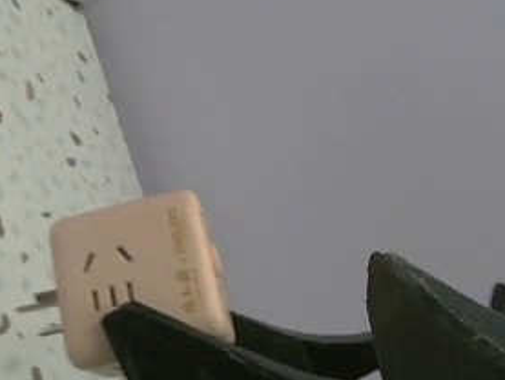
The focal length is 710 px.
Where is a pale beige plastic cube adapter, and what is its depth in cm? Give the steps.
Position in the image: (146, 251)
Edges: (56, 302), (219, 262)
Size in pixels = sqrt((219 - 56)^2 + (302 - 262)^2) = 168 px
Physical size ≈ 6.0 cm
Depth = focal length * physical size / size in pixels = 710 * 6.0 / 168 = 25.4 cm
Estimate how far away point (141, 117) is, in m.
0.88
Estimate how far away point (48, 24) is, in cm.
79.4
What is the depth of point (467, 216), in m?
0.73
